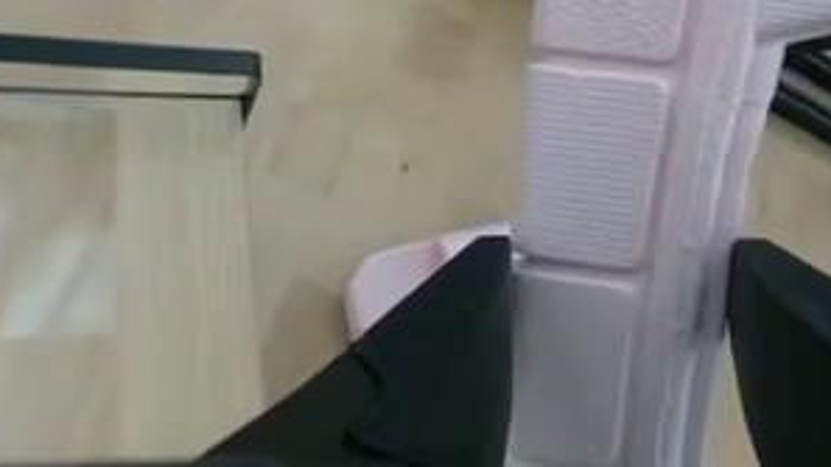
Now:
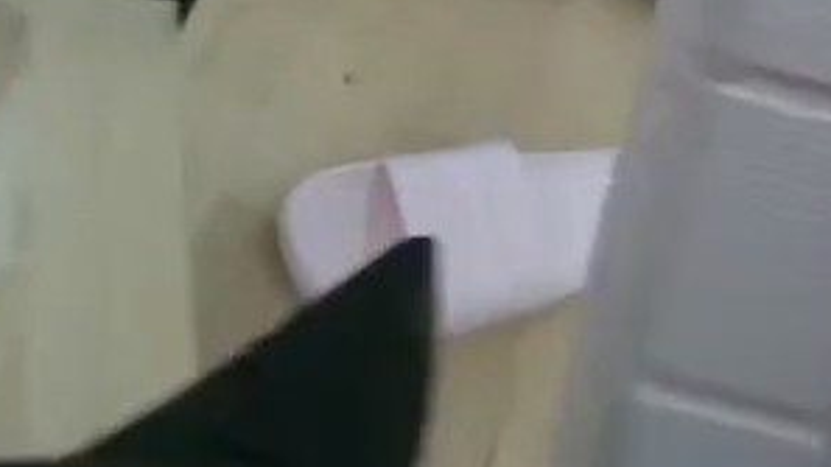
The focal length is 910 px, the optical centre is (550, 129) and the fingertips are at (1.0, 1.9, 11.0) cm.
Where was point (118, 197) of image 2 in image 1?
[194, 271]
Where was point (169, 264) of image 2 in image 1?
[238, 326]
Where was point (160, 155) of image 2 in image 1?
[229, 233]
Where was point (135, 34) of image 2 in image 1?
[205, 132]
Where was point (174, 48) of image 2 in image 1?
[239, 143]
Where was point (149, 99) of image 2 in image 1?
[219, 188]
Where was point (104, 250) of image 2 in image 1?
[183, 317]
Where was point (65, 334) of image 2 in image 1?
[152, 389]
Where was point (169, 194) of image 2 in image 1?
[239, 271]
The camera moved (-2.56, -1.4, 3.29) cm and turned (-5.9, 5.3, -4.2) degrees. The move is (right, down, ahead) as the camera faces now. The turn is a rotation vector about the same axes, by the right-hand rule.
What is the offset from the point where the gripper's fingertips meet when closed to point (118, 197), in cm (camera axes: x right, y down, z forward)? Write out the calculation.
Match in image 1: (194, 271)
Lens distortion: small
Corrected for the turn = (194, 271) rotated by (5.9, -5.3, 4.2) degrees = (91, 150)
Shift in y = 150 - 197 = -47 px
Pixels from centre = 150 - 129 = 21 px
Depth = (focal length * move down - pixels from centre * move ahead) / shift = (910 * (-1.4) - 21 * 3.29) / (-47) = (-1274 - 69.09) / (-47) = -1343.09 / (-47) = 28.6 cm
Right of the camera = (x - centre x) * depth / focal length = (118 - 550) * 28.6 / 910 = -13.6 cm
Down from the camera = (y - centre y) * depth / focal length = (197 - 129) * 28.6 / 910 = 2.1 cm
Offset = (right, down, depth) - fingertips = (-13.6, 2.1, 28.6) - (1.0, 1.9, 11.0) = (-14.6, 0.2, 17.6) cm
Between the fingers? no
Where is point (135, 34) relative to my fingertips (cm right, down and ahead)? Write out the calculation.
Match in image 1: (205, 132)
Lens distortion: small
Corrected for the turn = (205, 132) rotated by (5.9, -5.3, 4.2) degrees = (107, 6)
Shift in x = 107 - 135 = -28 px
Pixels from centre = 107 - 550 = -443 px
Depth = (focal length * move right - pixels from centre * move ahead) / shift = (910 * (-2.56) - (-443) * 3.29) / (-28) = (-2329.6 - (-1457.47)) / (-28) = -872.13 / (-28) = 31.1 cm
Right of the camera = (x - centre x) * depth / focal length = (135 - 550) * 31.1 / 910 = -14.2 cm
Down from the camera = (y - centre y) * depth / focal length = (34 - 129) * 31.1 / 910 = -3.2 cm
Offset = (right, down, depth) - fingertips = (-14.2, -3.2, 31.1) - (1.0, 1.9, 11.0) = (-15.2, -5.1, 20.1) cm
Between the fingers? no
